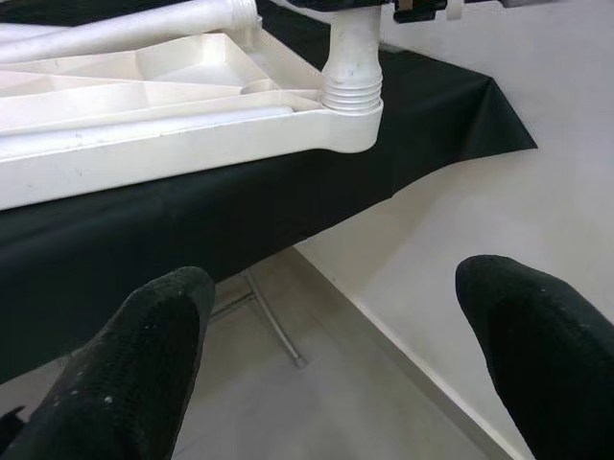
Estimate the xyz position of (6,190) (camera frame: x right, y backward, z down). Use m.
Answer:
(-0.201, -0.254, -0.028)

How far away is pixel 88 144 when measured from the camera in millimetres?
266

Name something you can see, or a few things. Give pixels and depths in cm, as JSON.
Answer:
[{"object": "corner socket", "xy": [351, 88], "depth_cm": 31.3}]

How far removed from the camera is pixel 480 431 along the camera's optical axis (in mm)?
815

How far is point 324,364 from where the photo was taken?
3.007 ft

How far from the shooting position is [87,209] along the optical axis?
270 millimetres

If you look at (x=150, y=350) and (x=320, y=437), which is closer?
(x=150, y=350)

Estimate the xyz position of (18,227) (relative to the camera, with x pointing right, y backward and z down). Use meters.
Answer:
(-0.191, -0.252, -0.003)

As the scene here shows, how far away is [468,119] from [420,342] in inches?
22.19

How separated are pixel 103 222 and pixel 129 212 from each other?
0.018 m

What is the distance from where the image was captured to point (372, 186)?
1.387ft

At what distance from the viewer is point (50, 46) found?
414 millimetres

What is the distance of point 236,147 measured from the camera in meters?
0.306

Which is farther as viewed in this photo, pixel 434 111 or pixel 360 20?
pixel 434 111

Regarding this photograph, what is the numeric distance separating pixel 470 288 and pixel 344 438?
852 millimetres

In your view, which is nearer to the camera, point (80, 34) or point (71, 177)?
point (71, 177)

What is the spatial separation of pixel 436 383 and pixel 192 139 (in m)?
0.799

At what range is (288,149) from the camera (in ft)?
1.080
